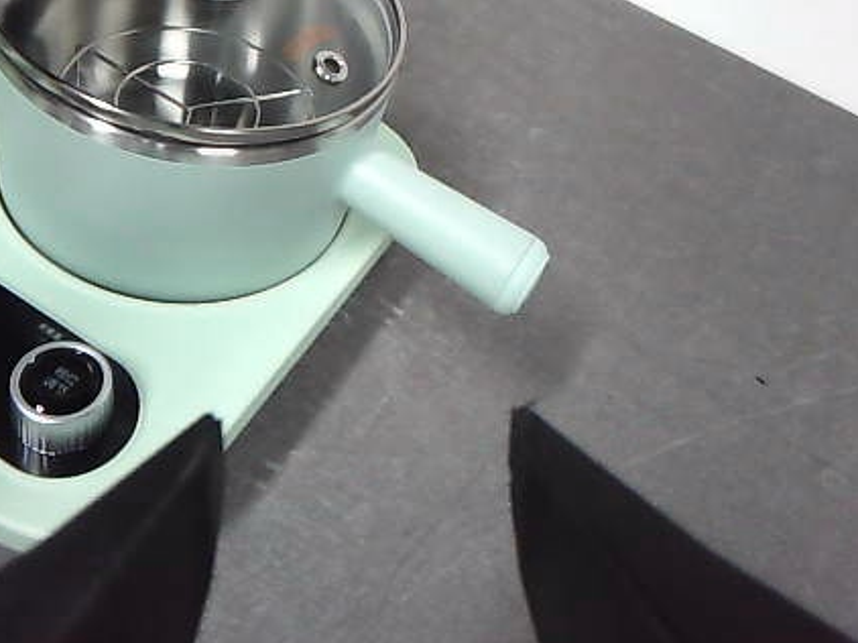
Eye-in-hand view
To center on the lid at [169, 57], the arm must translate left.
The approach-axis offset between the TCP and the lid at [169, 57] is 29.6 cm.
